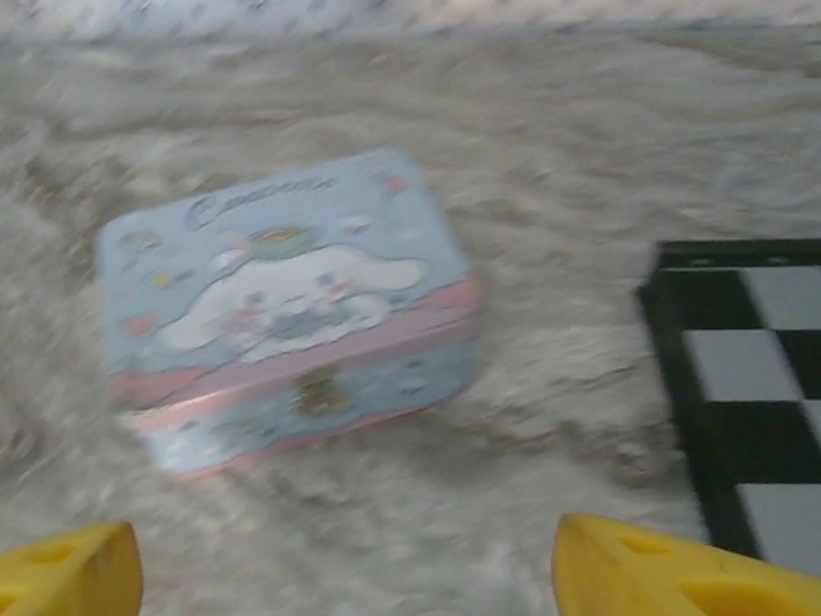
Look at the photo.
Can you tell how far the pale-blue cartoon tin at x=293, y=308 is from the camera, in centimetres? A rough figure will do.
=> 29 cm
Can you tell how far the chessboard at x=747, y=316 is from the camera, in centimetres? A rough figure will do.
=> 31 cm
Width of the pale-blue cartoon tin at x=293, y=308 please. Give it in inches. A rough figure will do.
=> 7 in
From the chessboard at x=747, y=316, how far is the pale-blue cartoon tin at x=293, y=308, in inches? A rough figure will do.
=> 9 in
